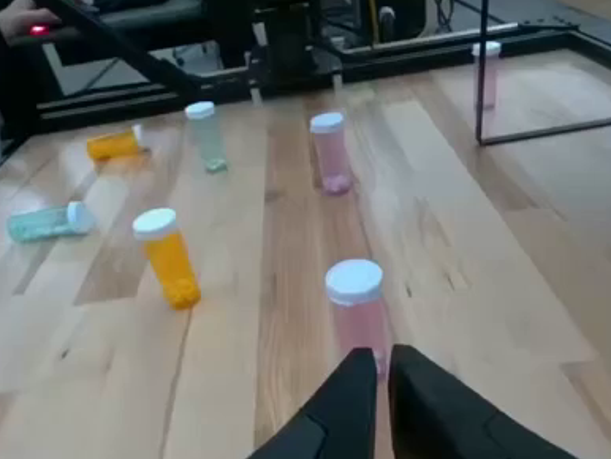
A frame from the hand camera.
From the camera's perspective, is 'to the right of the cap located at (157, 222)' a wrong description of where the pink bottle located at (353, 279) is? No
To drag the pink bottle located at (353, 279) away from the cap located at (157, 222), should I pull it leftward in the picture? No
